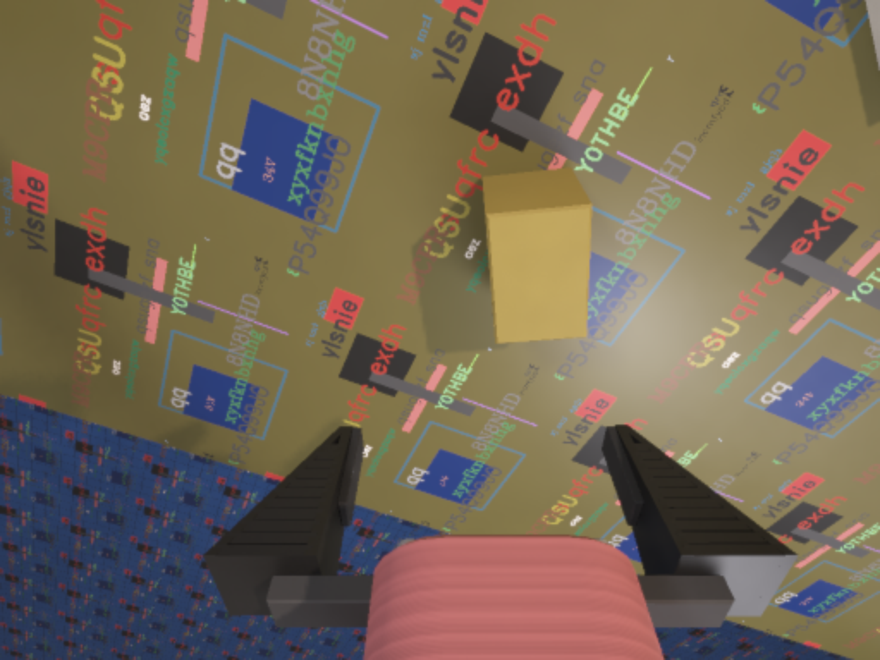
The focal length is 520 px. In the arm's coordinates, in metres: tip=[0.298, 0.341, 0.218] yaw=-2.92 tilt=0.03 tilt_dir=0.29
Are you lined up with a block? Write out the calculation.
Block: at (538, 255)
Spot straight below the gripper: (474, 219)
Gap right in the image ≈ 0.028 m
Gap up in the image ≈ 0.005 m (as if seen from straight overhead; perspective puts the point's pixel below the landing spot)
Image right, in the arm's axes = (cos(yaw), sin(yaw)) = (cos(-2.92), sin(-2.92)) = (-0.976, -0.220)
Image up, in the arm's axes = (-sin(yaw), cos(yaw)) = (0.220, -0.976)
Move = gap right · image right + gap up · image up = 0.028 · (-0.976, -0.220) + 0.005 · (0.220, -0.976) = (-0.026, -0.011) m
Target = tip + move = (0.298, 0.341) + (-0.026, -0.011) = (0.272, 0.330) m
Length of the move = √((-0.026)² + (-0.011)²) = 0.028 m
Lined up (within 0.02 m)? 0.028 ≥ 0.02, so no
